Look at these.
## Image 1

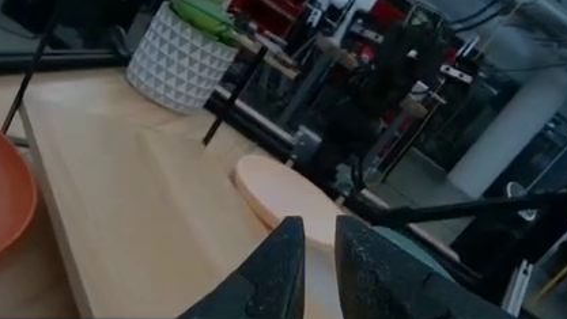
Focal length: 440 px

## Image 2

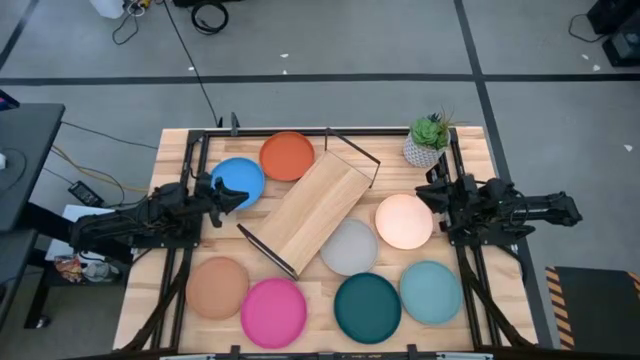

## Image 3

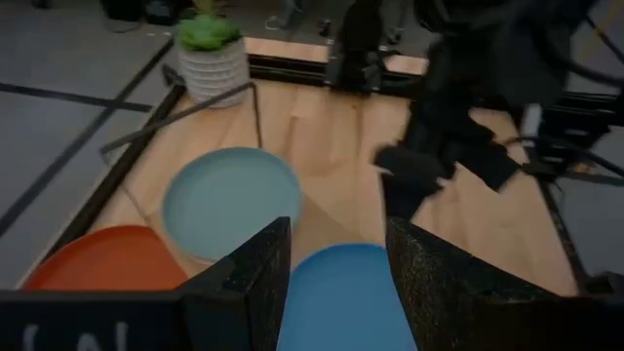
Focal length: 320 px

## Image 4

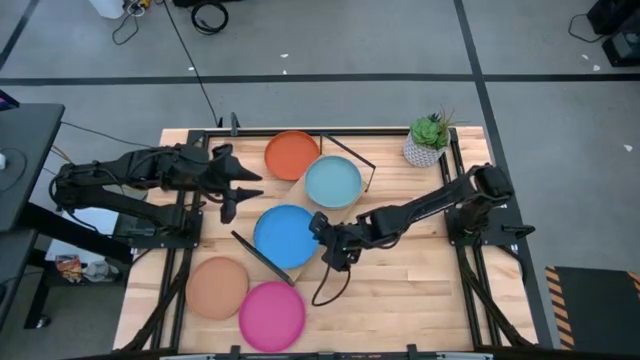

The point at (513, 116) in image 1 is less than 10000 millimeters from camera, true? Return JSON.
{"estimate": true}
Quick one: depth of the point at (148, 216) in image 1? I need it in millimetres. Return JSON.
{"estimate_mm": 319}
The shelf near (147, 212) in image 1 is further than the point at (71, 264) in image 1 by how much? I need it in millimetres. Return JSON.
{"estimate_mm": 78}
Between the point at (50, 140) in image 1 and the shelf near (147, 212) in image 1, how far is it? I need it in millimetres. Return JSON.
{"estimate_mm": 91}
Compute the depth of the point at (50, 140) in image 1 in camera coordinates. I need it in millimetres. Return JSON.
{"estimate_mm": 328}
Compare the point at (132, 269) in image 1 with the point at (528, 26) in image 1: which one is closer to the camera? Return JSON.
{"estimate": "point at (132, 269) in image 1"}
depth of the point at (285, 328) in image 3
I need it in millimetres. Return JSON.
{"estimate_mm": 321}
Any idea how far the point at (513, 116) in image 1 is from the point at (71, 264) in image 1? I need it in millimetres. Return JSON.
{"estimate_mm": 4993}
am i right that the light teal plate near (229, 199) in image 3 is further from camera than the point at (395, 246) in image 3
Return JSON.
{"estimate": true}
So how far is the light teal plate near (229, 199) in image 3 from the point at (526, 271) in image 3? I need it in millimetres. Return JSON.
{"estimate_mm": 448}
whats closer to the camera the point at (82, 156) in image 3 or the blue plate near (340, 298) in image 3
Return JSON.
{"estimate": "blue plate near (340, 298) in image 3"}
